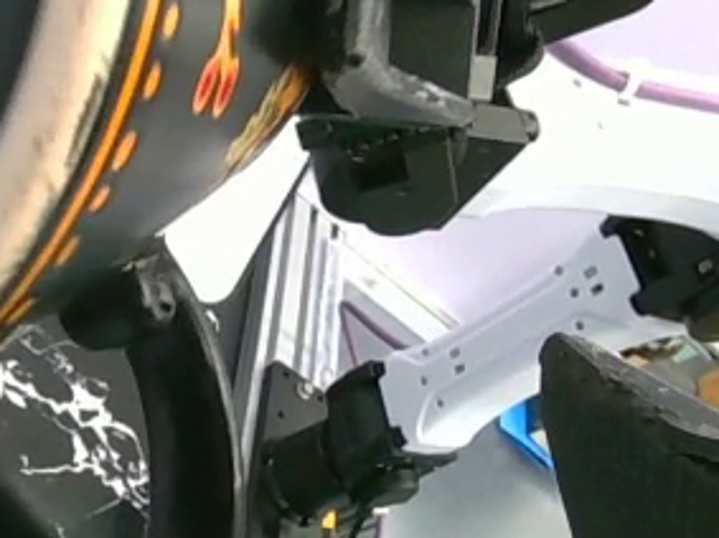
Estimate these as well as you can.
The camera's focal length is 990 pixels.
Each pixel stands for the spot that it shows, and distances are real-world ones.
As the crow flies, the spot at pixel 402,52 to the spot at pixel 555,518 is 943 millimeters.
The spot at pixel 255,204 has a depth from the camera of 753 millimeters.
The scene depth at the spot at pixel 120,133 is 64 millimeters.
